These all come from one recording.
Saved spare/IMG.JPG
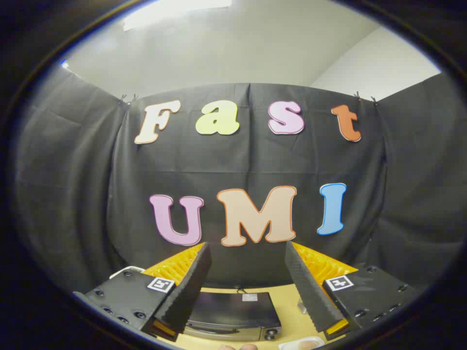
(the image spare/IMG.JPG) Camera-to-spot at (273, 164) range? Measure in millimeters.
703 mm
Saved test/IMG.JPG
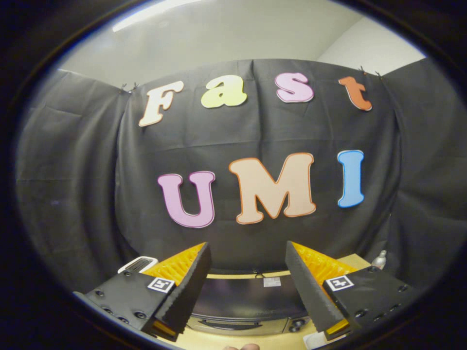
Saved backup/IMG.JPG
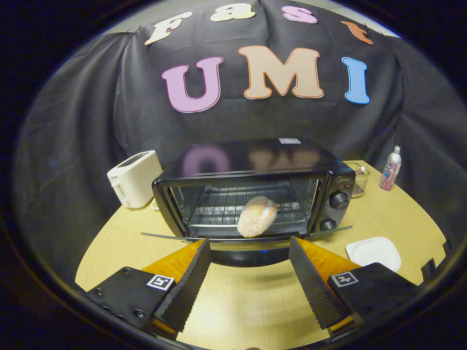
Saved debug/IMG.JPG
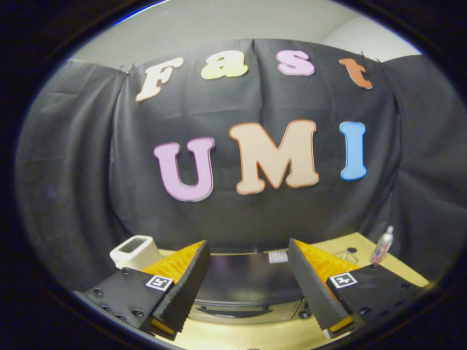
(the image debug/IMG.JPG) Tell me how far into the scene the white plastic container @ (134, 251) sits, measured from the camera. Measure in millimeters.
415 mm
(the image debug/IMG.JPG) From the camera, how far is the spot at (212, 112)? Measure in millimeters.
623 mm
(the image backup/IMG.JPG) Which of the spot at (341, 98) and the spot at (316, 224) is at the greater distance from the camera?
the spot at (341, 98)
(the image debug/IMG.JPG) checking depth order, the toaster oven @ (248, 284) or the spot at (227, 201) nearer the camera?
the toaster oven @ (248, 284)
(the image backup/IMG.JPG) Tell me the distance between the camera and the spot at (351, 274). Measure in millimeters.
51 mm
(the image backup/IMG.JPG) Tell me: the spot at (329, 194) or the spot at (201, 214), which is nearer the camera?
the spot at (329, 194)
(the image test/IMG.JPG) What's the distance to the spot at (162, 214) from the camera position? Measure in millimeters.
713 mm
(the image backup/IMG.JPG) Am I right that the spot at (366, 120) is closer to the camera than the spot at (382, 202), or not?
no
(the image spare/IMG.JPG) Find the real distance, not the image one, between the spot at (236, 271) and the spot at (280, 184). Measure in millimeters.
532 mm
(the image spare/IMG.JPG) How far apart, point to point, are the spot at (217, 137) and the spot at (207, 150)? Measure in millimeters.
82 mm
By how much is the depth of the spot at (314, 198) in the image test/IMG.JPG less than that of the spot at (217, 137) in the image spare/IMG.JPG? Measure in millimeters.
147 mm
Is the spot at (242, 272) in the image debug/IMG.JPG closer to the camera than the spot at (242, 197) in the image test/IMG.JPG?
yes
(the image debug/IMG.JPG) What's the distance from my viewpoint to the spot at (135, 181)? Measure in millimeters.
715 mm
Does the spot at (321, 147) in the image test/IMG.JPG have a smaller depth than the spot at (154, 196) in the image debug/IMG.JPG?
yes
